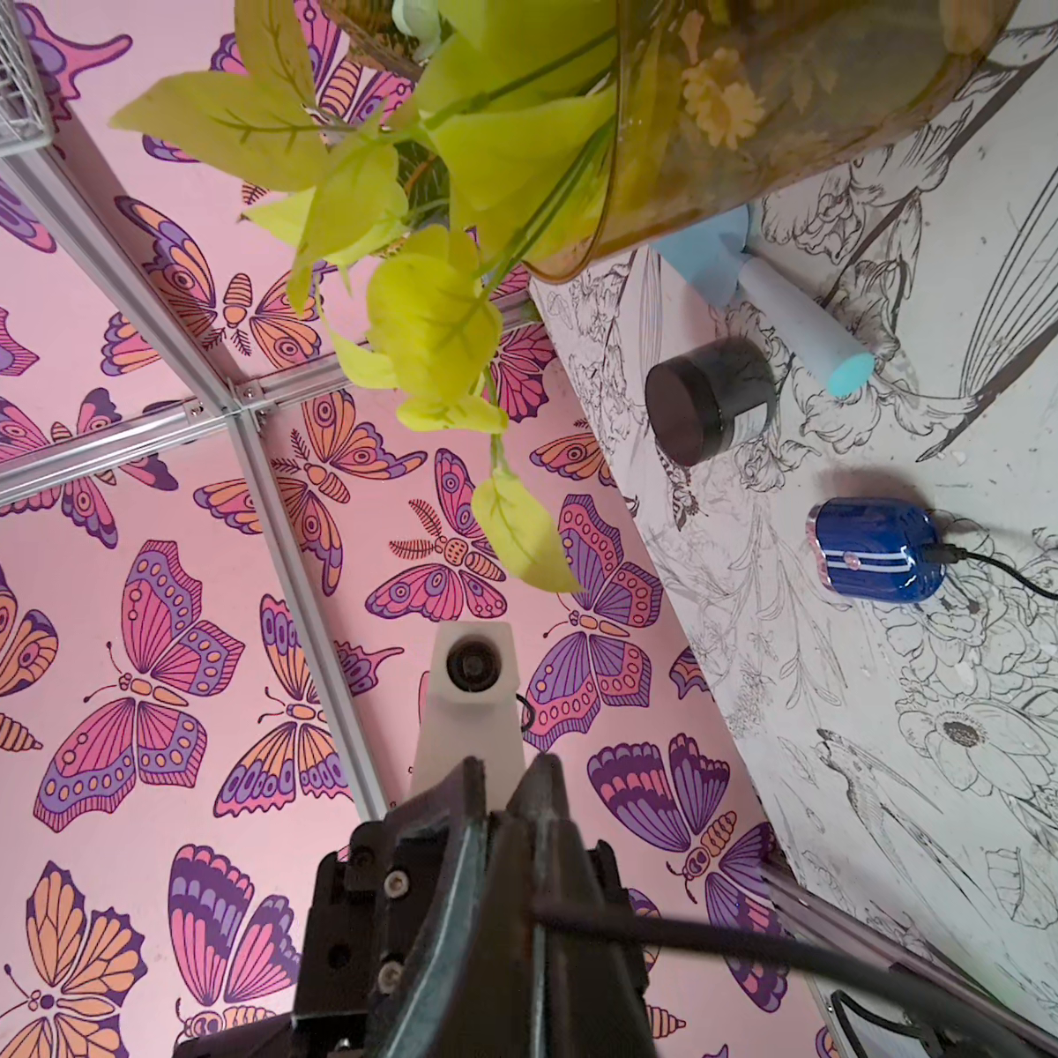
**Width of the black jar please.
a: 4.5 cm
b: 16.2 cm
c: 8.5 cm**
c

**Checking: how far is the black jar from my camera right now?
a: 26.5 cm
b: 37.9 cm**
b

